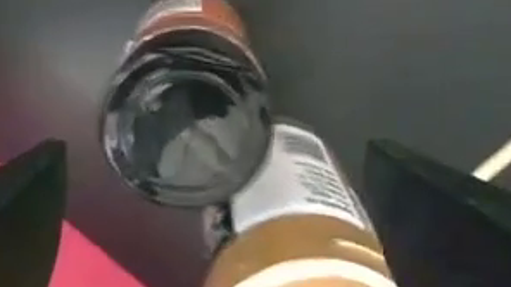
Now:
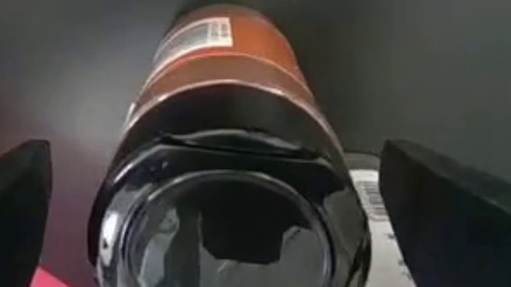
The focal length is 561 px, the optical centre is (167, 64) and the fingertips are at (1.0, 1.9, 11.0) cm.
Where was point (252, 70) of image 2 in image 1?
[215, 25]
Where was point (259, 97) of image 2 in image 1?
[218, 38]
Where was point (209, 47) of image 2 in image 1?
[184, 13]
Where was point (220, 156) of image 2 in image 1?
[189, 64]
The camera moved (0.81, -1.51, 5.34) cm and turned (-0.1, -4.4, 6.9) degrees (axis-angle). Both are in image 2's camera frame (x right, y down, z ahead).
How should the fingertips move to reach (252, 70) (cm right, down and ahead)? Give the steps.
Match in image 1: (215, 25)
Lens distortion: small
Without the rotation = (215, 25) rotated by (0.1, 4.4, -6.9) degrees = (254, 16)
Shift in y = 16 − 70 = -54 px
Pixels from centre = 16 − 64 = -48 px
Depth = (focal length × move down − pixels from centre × move ahead) ÷ shift = (561 × (-1.51) − (-48) × 5.34) ÷ (-54) = (-847.11 − (-256.32)) ÷ (-54) = -590.79 ÷ (-54) = 10.9 cm
Right of the camera = (x − centre x) × depth ÷ focal length = (252 − 167) × 10.9 ÷ 561 = 1.7 cm
Down from the camera = (y − centre y) × depth ÷ focal length = (70 − 64) × 10.9 ÷ 561 = 0.1 cm
From the fingertips = (right, down, depth) − fingertips = (1.7, 0.1, 10.9) − (1.0, 1.9, 11.0) = (0.7, -1.8, -0.1) cm
If I closed now, would that point be between the fingertips? maybe
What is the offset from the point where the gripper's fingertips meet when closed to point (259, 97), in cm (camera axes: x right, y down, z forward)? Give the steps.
Match in image 1: (218, 38)
Lens distortion: small
Without the rotation = (218, 38) rotated by (0.1, 4.4, -6.9) degrees = (258, 28)
Shift in y = 28 − 97 = -69 px
Pixels from centre = 28 − 64 = -36 px
Depth = (focal length × move down − pixels from centre × move ahead) ÷ shift = (561 × (-1.51) − (-36) × 5.34) ÷ (-69) = (-847.11 − (-192.24)) ÷ (-69) = -654.87 ÷ (-69) = 9.5 cm
Right of the camera = (x − centre x) × depth ÷ focal length = (259 − 167) × 9.5 ÷ 561 = 1.6 cm
Down from the camera = (y − centre y) × depth ÷ focal length = (97 − 64) × 9.5 ÷ 561 = 0.6 cm
From the fingertips = (right, down, depth) − fingertips = (1.6, 0.6, 9.5) − (1.0, 1.9, 11.0) = (0.6, -1.3, -1.5) cm
If I closed now, would that point be between the fingertips? maybe
